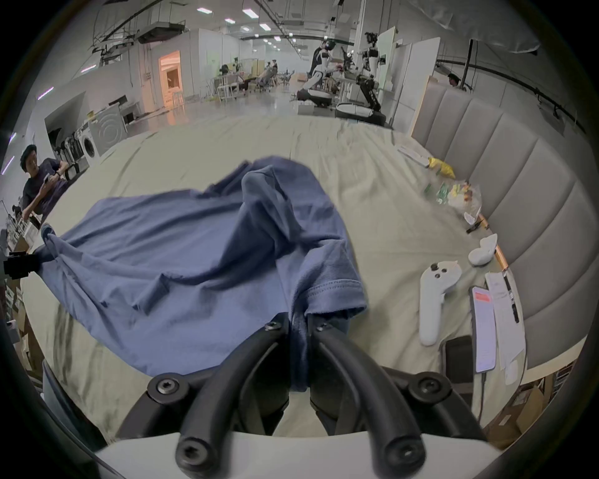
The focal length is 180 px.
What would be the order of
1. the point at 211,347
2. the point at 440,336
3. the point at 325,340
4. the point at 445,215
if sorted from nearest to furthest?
the point at 325,340 < the point at 211,347 < the point at 440,336 < the point at 445,215

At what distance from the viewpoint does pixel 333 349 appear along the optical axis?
2.67 inches

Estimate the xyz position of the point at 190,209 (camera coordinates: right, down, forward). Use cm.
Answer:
(-19.6, -5.5, 27.5)

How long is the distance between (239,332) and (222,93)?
568.7 cm

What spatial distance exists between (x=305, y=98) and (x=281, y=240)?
3.818m

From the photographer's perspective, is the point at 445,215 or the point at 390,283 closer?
the point at 390,283

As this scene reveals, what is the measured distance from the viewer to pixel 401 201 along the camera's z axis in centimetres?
34.6

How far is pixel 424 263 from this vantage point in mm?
253

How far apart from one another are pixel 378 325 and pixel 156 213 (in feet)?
1.381

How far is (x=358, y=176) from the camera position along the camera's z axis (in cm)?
38.8

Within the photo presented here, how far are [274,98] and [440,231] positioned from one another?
5136mm

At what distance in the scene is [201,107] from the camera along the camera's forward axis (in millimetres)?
3338

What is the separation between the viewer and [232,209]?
284 mm

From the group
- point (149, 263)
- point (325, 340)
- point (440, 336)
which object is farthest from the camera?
point (149, 263)

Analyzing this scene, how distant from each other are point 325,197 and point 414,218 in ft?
0.637

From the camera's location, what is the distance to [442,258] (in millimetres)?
261

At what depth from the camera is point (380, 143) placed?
1.842ft

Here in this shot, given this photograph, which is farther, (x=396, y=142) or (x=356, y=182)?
(x=396, y=142)

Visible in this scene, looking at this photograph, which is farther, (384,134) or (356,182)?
(384,134)

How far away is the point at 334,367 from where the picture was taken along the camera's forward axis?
0.197ft

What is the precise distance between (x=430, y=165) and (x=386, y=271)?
0.518 m

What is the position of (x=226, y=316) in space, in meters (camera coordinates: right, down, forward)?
(-0.083, 0.087, 0.179)

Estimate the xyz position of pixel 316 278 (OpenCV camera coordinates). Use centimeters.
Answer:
(1.2, 2.7, 12.2)
